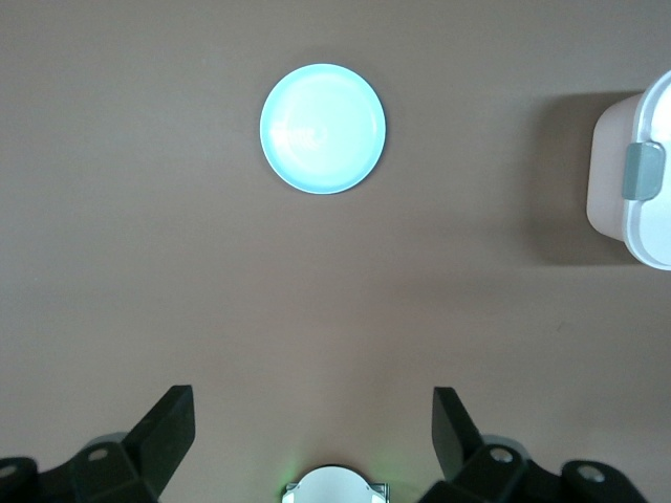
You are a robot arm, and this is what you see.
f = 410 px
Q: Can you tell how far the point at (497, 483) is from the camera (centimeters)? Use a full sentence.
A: In camera coordinates, the point at (497, 483) has a depth of 9.4 centimeters.
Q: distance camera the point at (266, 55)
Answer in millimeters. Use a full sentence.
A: From the viewpoint of this photo, the point at (266, 55) is 596 millimeters away.
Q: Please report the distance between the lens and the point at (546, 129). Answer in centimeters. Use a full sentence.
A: The point at (546, 129) sits 60.1 centimeters from the camera.
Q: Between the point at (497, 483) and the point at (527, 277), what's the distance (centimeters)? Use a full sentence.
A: The point at (497, 483) and the point at (527, 277) are 61.6 centimeters apart.
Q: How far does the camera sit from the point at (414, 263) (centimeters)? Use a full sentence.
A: The z-distance from the camera to the point at (414, 263) is 65.3 centimeters.
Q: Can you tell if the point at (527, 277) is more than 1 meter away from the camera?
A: no
